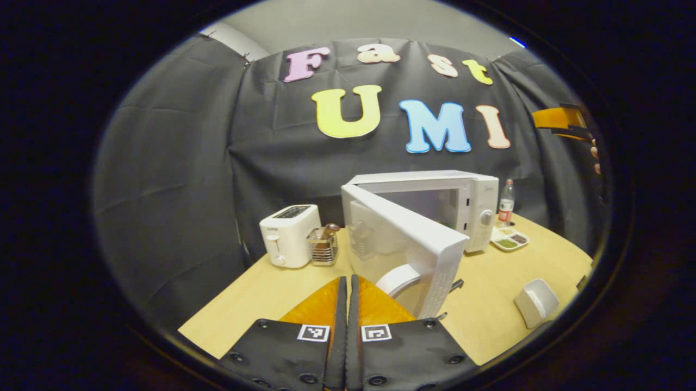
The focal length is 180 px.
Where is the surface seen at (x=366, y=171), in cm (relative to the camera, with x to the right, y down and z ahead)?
(8.4, -14.0, 79.2)

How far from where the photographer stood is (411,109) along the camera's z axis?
723mm

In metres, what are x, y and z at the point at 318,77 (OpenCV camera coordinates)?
(-0.170, -0.779, 0.759)

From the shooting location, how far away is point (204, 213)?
1.999 ft

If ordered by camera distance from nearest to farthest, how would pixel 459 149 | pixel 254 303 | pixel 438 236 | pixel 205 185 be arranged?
1. pixel 438 236
2. pixel 254 303
3. pixel 205 185
4. pixel 459 149

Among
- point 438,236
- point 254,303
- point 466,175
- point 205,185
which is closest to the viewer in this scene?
point 438,236

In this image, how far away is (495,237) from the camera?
1.552 feet

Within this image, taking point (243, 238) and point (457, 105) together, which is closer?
point (457, 105)

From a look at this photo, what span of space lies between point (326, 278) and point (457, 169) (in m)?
0.80

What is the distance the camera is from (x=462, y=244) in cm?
10.8

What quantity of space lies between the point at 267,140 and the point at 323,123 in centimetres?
30.8

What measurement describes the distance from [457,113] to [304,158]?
0.85 m

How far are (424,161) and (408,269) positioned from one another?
0.75 m

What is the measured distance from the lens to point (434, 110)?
2.334 feet

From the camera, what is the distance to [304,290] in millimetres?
392

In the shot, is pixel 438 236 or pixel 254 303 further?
pixel 254 303

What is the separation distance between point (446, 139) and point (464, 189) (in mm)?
479

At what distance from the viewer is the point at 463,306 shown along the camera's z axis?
245 millimetres

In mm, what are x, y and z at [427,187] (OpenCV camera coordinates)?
(204, -30, 416)

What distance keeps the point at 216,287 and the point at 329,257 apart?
655 mm

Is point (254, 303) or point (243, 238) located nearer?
point (254, 303)

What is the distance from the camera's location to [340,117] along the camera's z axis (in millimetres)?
760

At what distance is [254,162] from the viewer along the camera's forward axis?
807mm
